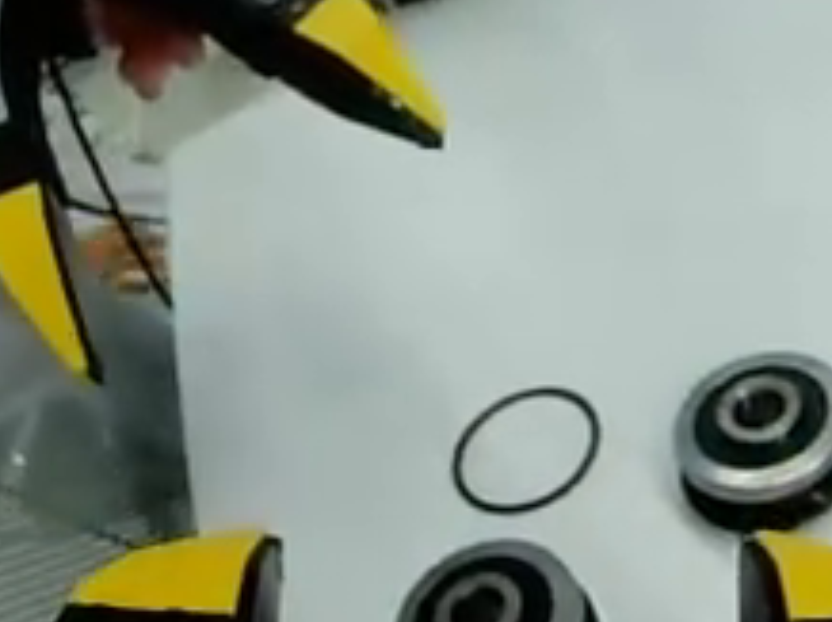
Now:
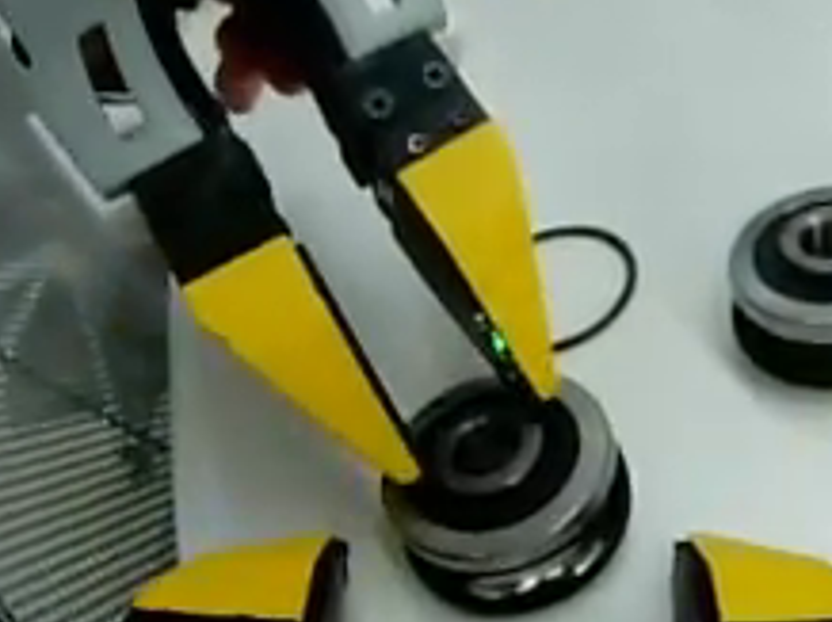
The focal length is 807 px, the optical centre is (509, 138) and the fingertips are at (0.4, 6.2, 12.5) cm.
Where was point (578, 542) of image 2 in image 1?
out of view
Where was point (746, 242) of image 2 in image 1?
[688, 413]
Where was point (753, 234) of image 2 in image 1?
[694, 405]
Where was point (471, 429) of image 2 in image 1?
[462, 596]
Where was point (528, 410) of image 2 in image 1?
[507, 575]
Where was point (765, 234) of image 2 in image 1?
[704, 406]
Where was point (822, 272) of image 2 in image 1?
[753, 441]
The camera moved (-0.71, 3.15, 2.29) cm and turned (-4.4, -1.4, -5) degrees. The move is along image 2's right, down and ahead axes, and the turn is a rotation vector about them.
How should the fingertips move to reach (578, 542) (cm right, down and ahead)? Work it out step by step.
Match in image 1: out of view, so can't triangulate
Depth by eye ≈ 11.8 cm
Right of the camera ≈ 1.1 cm
Down from the camera ≈ 6.5 cm
From the fingertips = (right, down, depth) - fingertips = (1.1, 6.5, 11.8) - (0.4, 6.2, 12.5) = (0.7, 0.3, -0.7) cm
Between the fingers? yes
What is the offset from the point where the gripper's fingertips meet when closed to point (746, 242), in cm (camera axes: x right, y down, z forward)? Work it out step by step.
Match in image 1: (688, 413)
Lens distortion: too large to triangulate
Depth by eye ≈ 15.8 cm
Right of the camera ≈ 4.8 cm
Down from the camera ≈ 2.1 cm
From the fingertips = (right, down, depth) - fingertips = (4.8, 2.1, 15.8) - (0.4, 6.2, 12.5) = (4.4, -4.1, 3.3) cm
Between the fingers? no
